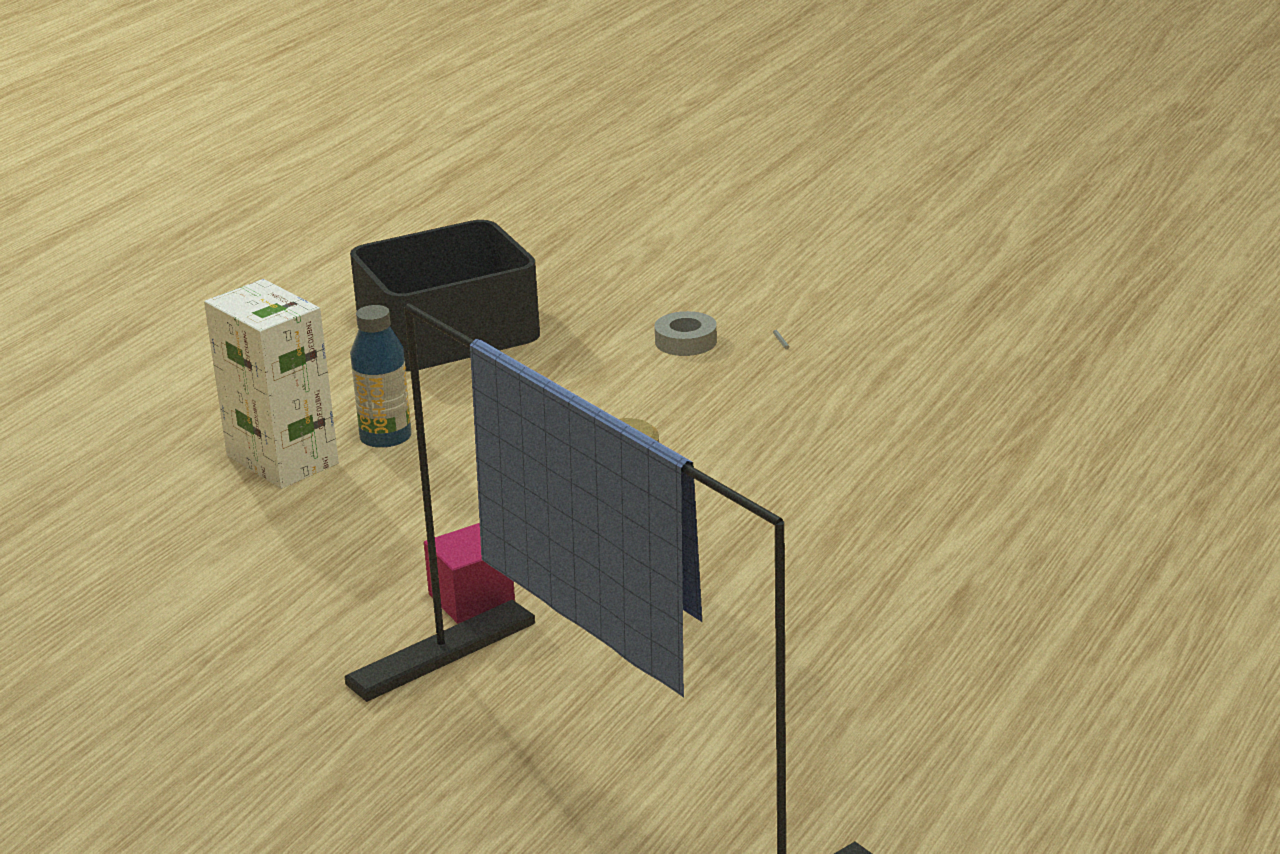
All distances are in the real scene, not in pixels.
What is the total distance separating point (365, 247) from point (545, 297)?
0.198m

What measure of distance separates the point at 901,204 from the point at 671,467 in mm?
1177

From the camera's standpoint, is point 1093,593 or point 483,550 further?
point 1093,593

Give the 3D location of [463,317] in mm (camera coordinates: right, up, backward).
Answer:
(-174, 108, -2147)

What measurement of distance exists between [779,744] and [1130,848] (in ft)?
0.941

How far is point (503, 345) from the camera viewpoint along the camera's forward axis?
2.181 m

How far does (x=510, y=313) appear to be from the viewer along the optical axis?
2.168m

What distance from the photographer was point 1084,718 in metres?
1.615

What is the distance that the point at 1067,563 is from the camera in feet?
5.907

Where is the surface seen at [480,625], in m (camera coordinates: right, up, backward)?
(-0.127, -0.158, -1.731)

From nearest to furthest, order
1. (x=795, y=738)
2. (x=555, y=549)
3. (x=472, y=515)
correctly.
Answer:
(x=555, y=549)
(x=795, y=738)
(x=472, y=515)

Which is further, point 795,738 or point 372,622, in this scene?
point 372,622

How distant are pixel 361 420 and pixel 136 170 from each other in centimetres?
78.5

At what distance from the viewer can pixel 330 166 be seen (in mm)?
2631

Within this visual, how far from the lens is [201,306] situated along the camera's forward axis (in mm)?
2298

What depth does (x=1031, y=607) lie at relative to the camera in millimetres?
1746

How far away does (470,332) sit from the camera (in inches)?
84.94
